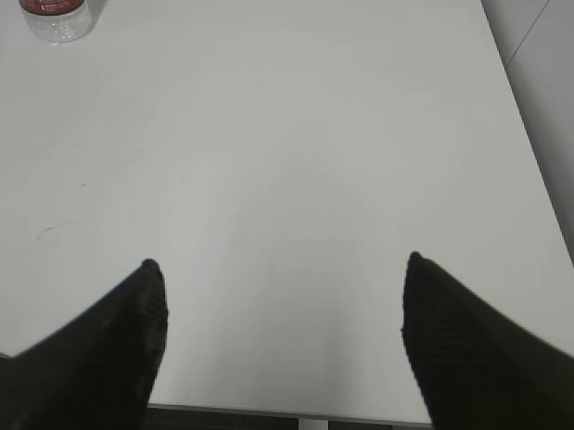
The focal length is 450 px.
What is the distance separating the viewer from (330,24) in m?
0.56

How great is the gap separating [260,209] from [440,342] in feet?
1.04

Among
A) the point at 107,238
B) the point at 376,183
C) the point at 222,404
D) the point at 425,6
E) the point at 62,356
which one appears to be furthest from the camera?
the point at 425,6

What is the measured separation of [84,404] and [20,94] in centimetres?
45.1

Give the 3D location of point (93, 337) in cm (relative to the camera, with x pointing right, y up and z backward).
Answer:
(-3.5, -2.2, -8.4)

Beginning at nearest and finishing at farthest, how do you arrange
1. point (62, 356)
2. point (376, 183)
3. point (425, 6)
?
1. point (62, 356)
2. point (376, 183)
3. point (425, 6)

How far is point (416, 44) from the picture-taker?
56.2cm

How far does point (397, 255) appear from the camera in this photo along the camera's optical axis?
1.328ft

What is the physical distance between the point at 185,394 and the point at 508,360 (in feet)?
0.95

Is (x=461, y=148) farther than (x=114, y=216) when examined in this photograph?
Yes

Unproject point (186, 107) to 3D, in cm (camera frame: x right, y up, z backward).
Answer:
(-10.2, 11.0, -46.0)

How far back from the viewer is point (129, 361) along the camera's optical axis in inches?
3.79

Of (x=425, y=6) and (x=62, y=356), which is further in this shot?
(x=425, y=6)

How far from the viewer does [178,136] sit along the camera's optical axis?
1.445 feet

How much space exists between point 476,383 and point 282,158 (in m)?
0.37

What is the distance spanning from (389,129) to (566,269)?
0.21 meters

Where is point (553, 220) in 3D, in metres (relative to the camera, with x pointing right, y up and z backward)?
(0.261, -0.005, -0.449)

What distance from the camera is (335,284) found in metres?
0.38

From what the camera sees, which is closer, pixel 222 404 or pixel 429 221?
pixel 222 404

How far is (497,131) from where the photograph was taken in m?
0.50

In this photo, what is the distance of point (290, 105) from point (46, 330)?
1.000 ft

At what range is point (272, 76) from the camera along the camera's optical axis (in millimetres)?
500

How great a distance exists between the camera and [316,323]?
1.190 feet
